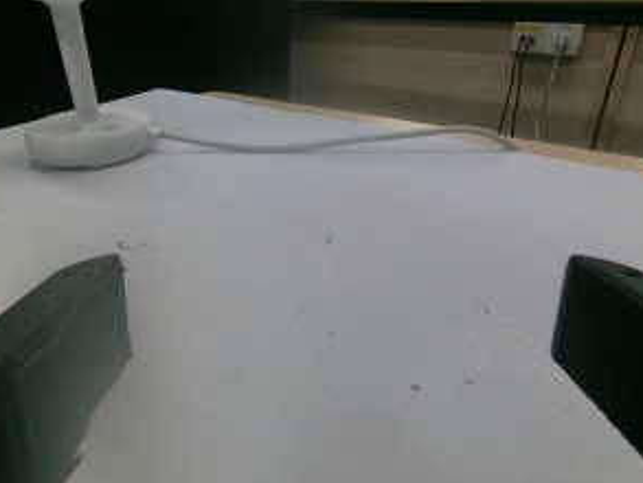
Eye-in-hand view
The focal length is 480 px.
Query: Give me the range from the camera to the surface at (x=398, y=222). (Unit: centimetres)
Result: 31.4 cm
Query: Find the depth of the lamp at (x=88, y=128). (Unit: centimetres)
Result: 41.8 cm
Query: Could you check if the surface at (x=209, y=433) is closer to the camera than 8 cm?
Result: No
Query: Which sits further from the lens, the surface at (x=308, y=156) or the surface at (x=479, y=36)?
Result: The surface at (x=479, y=36)
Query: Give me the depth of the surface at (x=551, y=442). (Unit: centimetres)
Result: 17.0 cm
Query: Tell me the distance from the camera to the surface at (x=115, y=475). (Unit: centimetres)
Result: 15.8 cm
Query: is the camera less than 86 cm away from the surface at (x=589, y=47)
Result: No
